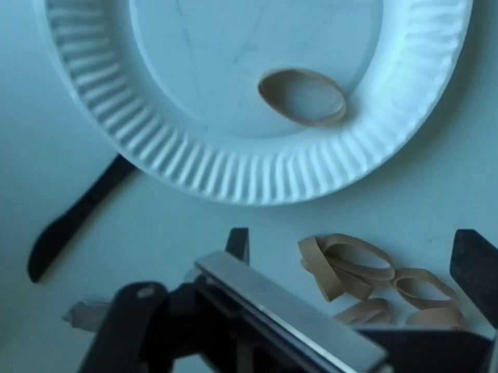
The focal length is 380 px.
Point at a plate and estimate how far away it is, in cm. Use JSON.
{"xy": [164, 60], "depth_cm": 22.3}
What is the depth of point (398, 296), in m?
0.288
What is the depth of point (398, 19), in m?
0.208
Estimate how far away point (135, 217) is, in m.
0.276
